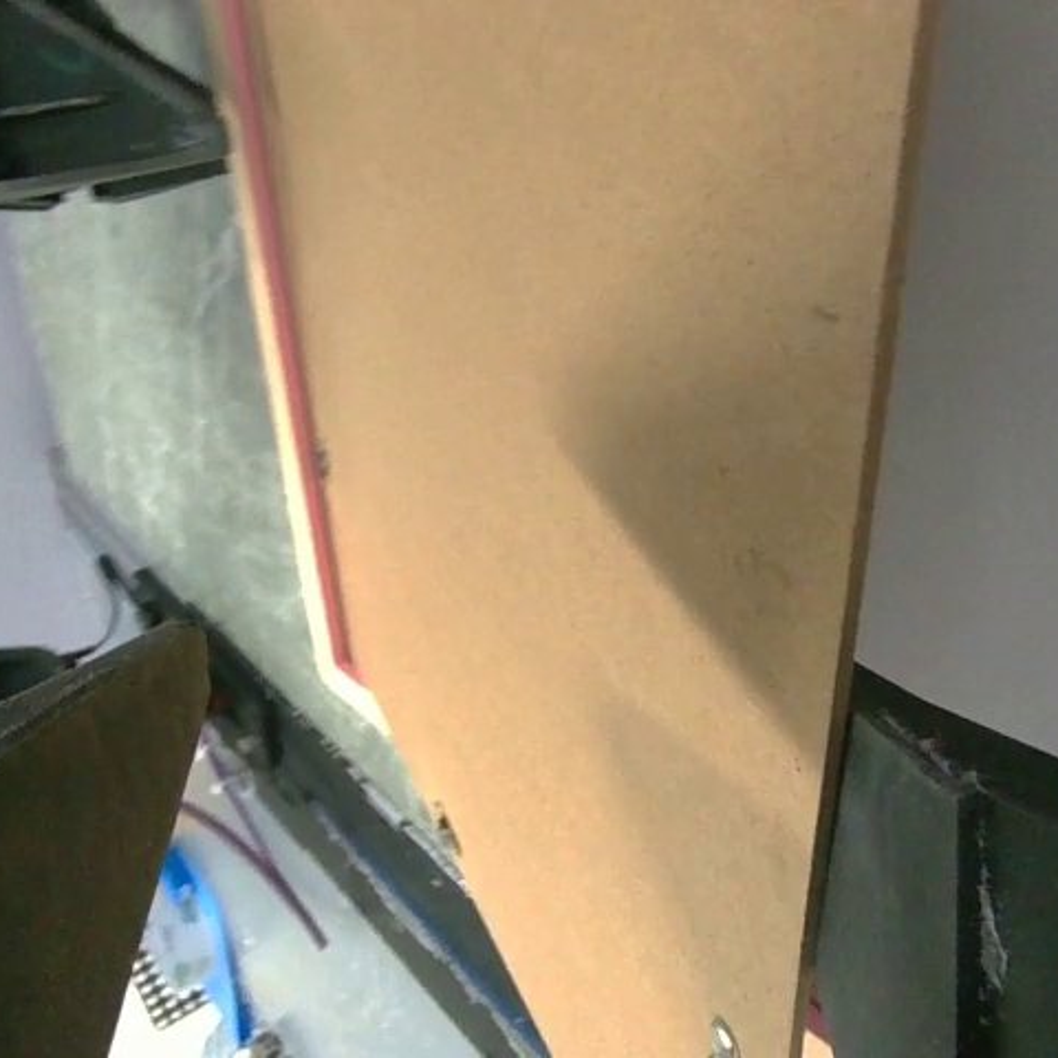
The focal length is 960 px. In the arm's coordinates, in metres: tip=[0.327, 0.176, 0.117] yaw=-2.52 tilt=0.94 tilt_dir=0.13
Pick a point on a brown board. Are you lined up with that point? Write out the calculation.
Brown board: at (587, 181)
Spot straight below the gripper: (581, 598)
Error right in the picture ≈ 0.001 m
Error up in the picture ≈ 0.067 m
Picture right, in the arm's axes = (cos(yaw), sin(yaw)) = (cos(-2.52), sin(-2.52)) = (-0.813, -0.582)
Picture up, in the arm's axes = (-sin(yaw), cos(yaw)) = (0.582, -0.813)
Move = error right × picture right + error up × picture up = 0.001 × (-0.813, -0.582) + 0.067 × (0.582, -0.813) = (0.038, -0.055) m
New position = tip + move = (0.327, 0.176) + (0.038, -0.055) = (0.365, 0.121) m
Distance to move = √(0.038² + (-0.055)²) = 0.067 m
Lined up (within 0.02 m)? 0.067 ≥ 0.02, so no
